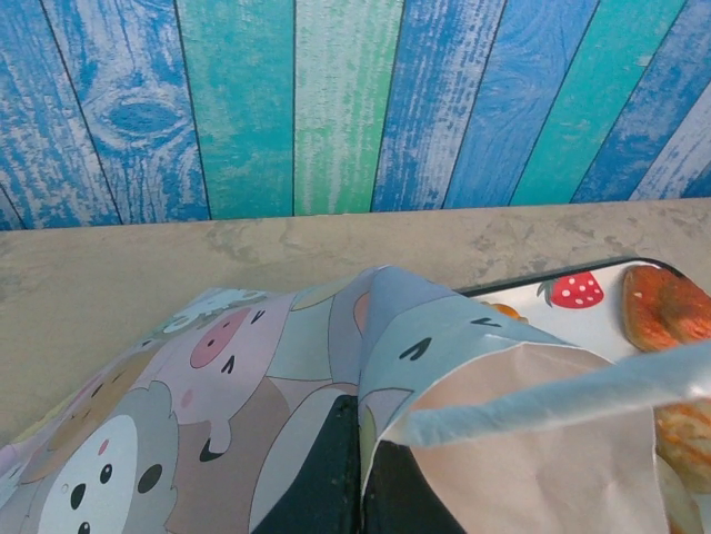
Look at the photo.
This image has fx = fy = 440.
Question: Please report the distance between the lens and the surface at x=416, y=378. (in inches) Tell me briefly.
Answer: 3.5in or so.

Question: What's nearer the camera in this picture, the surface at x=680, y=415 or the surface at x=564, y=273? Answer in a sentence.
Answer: The surface at x=680, y=415 is nearer the lens.

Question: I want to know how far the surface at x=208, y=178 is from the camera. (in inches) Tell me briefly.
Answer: Close to 18.2in.

